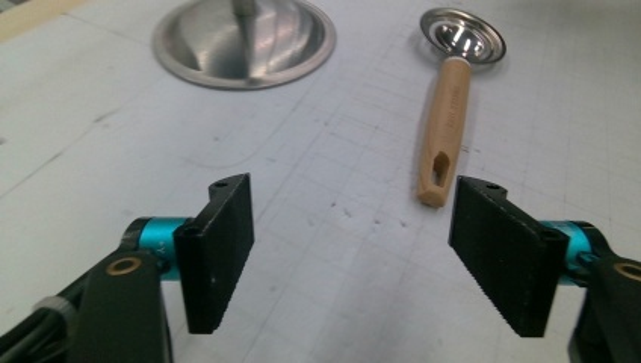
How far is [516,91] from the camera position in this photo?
0.258m

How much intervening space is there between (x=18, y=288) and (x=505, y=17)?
0.434m

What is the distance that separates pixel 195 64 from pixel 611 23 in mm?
415

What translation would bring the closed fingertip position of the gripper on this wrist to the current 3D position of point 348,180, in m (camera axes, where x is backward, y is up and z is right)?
(-0.079, 0.008, 0.007)

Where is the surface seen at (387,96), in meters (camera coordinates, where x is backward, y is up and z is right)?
(-0.244, 0.064, 0.050)

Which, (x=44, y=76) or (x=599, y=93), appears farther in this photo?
(x=599, y=93)

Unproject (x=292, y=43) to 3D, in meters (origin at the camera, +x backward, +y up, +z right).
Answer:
(-0.268, 0.113, -0.023)

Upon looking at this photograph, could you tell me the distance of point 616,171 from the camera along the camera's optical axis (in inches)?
8.33

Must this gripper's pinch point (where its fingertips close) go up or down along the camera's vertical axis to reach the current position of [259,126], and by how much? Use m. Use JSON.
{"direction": "up", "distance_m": 0.044}

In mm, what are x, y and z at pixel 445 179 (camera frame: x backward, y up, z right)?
(-182, 1, 69)

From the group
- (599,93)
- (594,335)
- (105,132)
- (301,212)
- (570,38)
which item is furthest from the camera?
(570,38)

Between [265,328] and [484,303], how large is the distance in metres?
0.102

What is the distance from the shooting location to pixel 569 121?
0.785ft

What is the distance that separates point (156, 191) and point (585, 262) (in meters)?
0.184

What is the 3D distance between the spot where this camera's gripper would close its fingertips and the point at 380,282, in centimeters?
6.2

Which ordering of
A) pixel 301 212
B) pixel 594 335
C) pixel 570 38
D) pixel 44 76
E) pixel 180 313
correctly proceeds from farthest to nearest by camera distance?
pixel 570 38, pixel 44 76, pixel 301 212, pixel 180 313, pixel 594 335

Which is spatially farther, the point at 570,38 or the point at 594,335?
the point at 570,38

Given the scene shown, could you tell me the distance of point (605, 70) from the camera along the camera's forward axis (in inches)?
11.21

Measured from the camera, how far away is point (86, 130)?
203 millimetres

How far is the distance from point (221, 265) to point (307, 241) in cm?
9.0

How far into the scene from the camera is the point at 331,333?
0.141m

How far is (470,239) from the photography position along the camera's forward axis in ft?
0.311

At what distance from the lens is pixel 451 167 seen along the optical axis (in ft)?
0.614

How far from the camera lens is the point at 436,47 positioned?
0.273 metres

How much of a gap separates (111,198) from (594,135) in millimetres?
315

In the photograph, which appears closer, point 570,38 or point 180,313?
point 180,313

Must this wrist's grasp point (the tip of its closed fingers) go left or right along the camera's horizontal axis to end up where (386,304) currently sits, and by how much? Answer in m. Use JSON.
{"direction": "right", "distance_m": 0.020}
